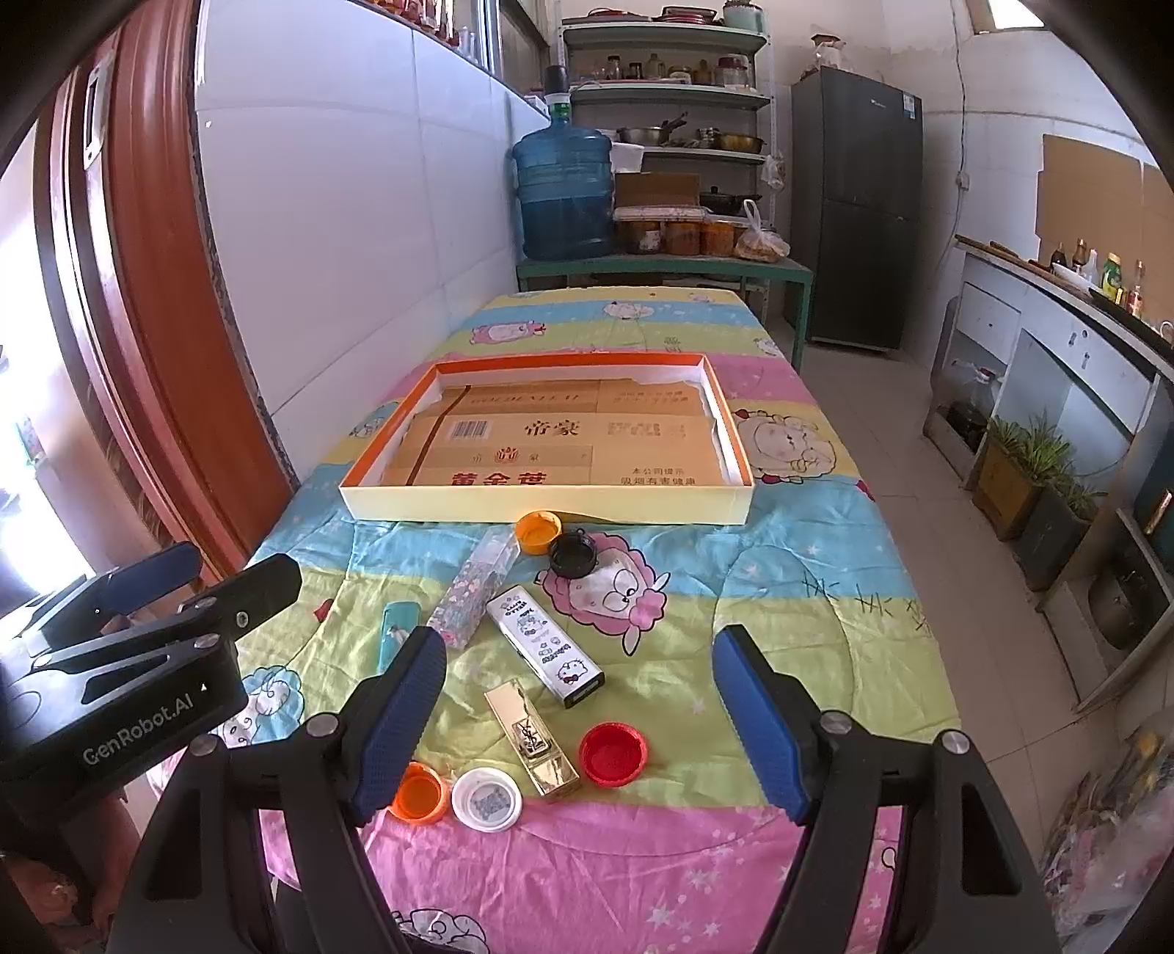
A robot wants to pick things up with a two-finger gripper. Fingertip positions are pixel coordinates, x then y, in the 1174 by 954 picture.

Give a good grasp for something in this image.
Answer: [[495, 761], [568, 724]]

